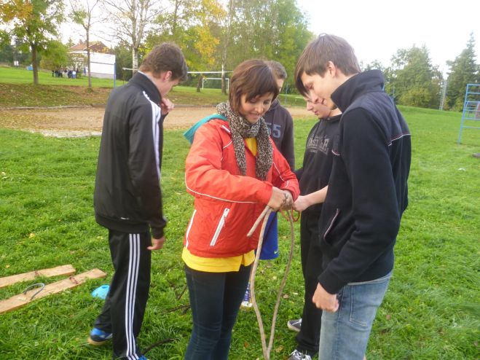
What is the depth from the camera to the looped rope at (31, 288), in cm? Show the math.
Opposite edges: (45, 284), (29, 300)
Actual size across the line of sight ≈ 19.9 cm
Apparent size = √((45 - 29)² + (300 - 284)²) = 23 px
Focal length ≈ 370 px
Depth = focal length × actual size / apparent size = 370 × 19.9 / 23 = 320.1 cm
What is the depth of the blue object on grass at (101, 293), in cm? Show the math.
Opposite edges: (91, 292), (108, 292)
Actual size across the line of sight ≈ 14.7 cm
Apparent size = 108 - 91 = 17 px
Depth = focal length × actual size / apparent size = 370 × 14.7 / 17 = 319.9 cm
